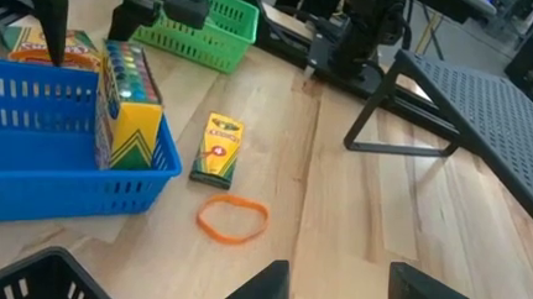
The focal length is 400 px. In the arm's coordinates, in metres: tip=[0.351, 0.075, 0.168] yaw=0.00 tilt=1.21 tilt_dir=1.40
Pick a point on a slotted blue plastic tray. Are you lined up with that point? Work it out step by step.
Slotted blue plastic tray: at (5, 113)
Spot straight below the gripper: below the picture
Gap right in the picture ≈ -0.193 m
Gap up in the picture ≈ 0.202 m
Picture right, in the arm's axes = (cos(yaw), sin(yaw)) = (cos(0.00), sin(0.00)) = (1.000, 0.000)
Picture up, in the arm's axes = (-sin(yaw), cos(yaw)) = (0.000, 1.000)
Move = gap right · picture right + gap up · picture up = -0.193 · (1.000, 0.000) + 0.202 · (0.000, 1.000) = (-0.193, 0.202) m
Target = tip + move = (0.351, 0.075) + (-0.193, 0.202) = (0.158, 0.277) m
Distance to move = √((-0.193)² + 0.202²) = 0.279 m
Lined up (within 0.02 m)? 0.279 ≥ 0.02, so no
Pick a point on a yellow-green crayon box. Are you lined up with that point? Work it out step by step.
Yellow-green crayon box: at (129, 95)
Spot straight below the gripper: below the picture
Gap right in the picture ≈ -0.099 m
Gap up in the picture ≈ 0.162 m
Picture right, in the arm's axes = (cos(yaw), sin(yaw)) = (cos(0.00), sin(0.00)) = (1.000, 0.000)
Picture up, in the arm's axes = (-sin(yaw), cos(yaw)) = (0.000, 1.000)
Move = gap right · picture right + gap up · picture up = -0.099 · (1.000, 0.000) + 0.162 · (0.000, 1.000) = (-0.099, 0.162) m
Target = tip + move = (0.351, 0.075) + (-0.099, 0.162) = (0.252, 0.237) m
Distance to move = √((-0.099)² + 0.162²) = 0.190 m
Lined up (within 0.02 m)? 0.190 ≥ 0.02, so no
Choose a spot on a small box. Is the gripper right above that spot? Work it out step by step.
Small box: at (21, 40)
Spot straight below the gripper: below the picture
Gap right in the picture ≈ -0.221 m
Gap up in the picture ≈ 0.284 m
Picture right, in the arm's axes = (cos(yaw), sin(yaw)) = (cos(0.00), sin(0.00)) = (1.000, 0.000)
Picture up, in the arm's axes = (-sin(yaw), cos(yaw)) = (0.000, 1.000)
Move = gap right · picture right + gap up · picture up = -0.221 · (1.000, 0.000) + 0.284 · (0.000, 1.000) = (-0.221, 0.284) m
Target = tip + move = (0.351, 0.075) + (-0.221, 0.284) = (0.130, 0.359) m
Distance to move = √((-0.221)² + 0.284²) = 0.360 m
Lined up (within 0.02 m)? 0.360 ≥ 0.02, so no
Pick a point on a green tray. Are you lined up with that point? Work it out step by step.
Green tray: at (214, 46)
Spot straight below the gripper: below the picture
Gap right in the picture ≈ -0.073 m
Gap up in the picture ≈ 0.412 m
Picture right, in the arm's axes = (cos(yaw), sin(yaw)) = (cos(0.00), sin(0.00)) = (1.000, 0.000)
Picture up, in the arm's axes = (-sin(yaw), cos(yaw)) = (0.000, 1.000)
Move = gap right · picture right + gap up · picture up = -0.073 · (1.000, 0.000) + 0.412 · (0.000, 1.000) = (-0.073, 0.412) m
Target = tip + move = (0.351, 0.075) + (-0.073, 0.412) = (0.278, 0.487) m
Distance to move = √((-0.073)² + 0.412²) = 0.418 m
Lined up (within 0.02 m)? 0.418 ≥ 0.02, so no
